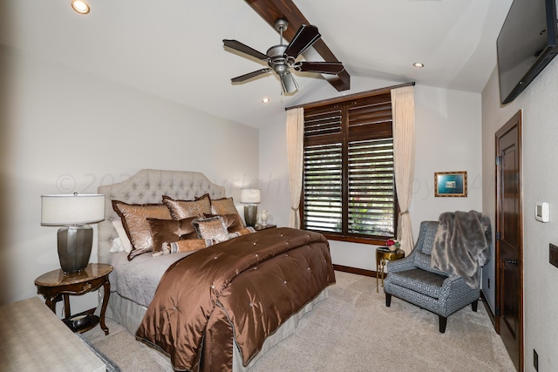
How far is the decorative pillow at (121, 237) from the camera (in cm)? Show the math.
Endpoints: (115, 220), (129, 253)
Actual size ≈ 39.3 cm
Size in pixels = √((129 - 115)² + (253 - 220)²) = 36 px
Focal length ≈ 260 px
Depth = focal length × actual size / size in pixels = 260 × 39.3 / 36 = 283.8 cm
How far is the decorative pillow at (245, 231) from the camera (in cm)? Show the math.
Endpoints: (233, 233), (254, 228)
Actual size ≈ 27.8 cm
Size in pixels = √((254 - 233)² + (233 - 228)²) = 22 px
Depth = focal length × actual size / size in pixels = 260 × 27.8 / 22 = 328.5 cm
